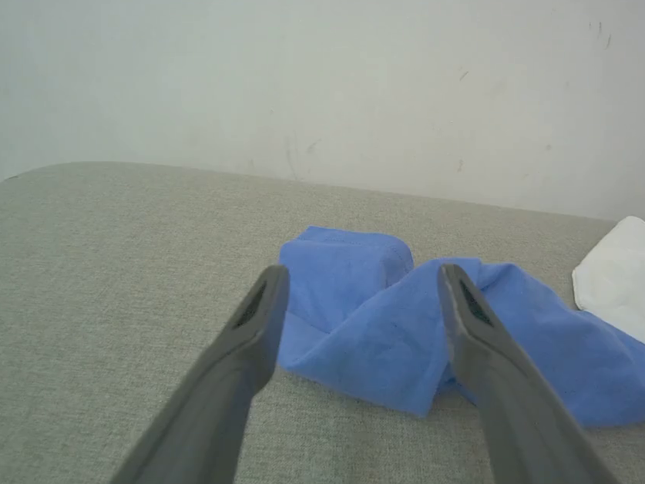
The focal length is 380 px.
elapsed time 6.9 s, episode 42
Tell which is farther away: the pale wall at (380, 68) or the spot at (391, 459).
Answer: pale wall at (380, 68)
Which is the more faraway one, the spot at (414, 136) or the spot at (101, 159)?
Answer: spot at (101, 159)
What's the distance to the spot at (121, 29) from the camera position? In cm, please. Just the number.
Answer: 51.6
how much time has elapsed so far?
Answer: 6.9 s have elapsed.
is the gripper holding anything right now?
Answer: No, the jaws look open with nothing gripped between them.
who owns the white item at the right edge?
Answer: can't tell from the photo
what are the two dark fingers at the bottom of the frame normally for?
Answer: gripping and picking up objects
